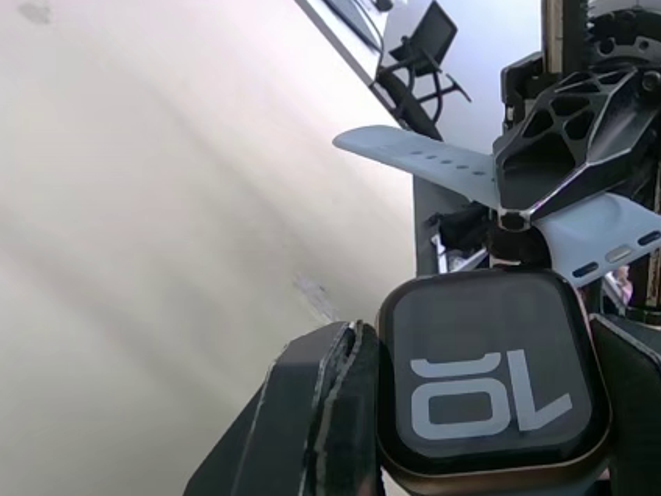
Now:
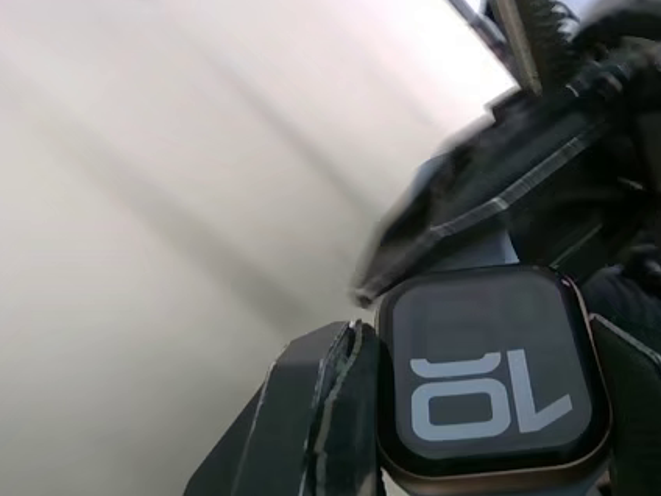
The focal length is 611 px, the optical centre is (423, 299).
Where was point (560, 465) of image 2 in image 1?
on the gripper
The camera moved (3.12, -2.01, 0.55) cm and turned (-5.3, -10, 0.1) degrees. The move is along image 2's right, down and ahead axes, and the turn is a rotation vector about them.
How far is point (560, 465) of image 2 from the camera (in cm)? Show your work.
Same point in image 1: it moves with the camera, so can't triangulate
Estimated depth ≈ 8.1 cm
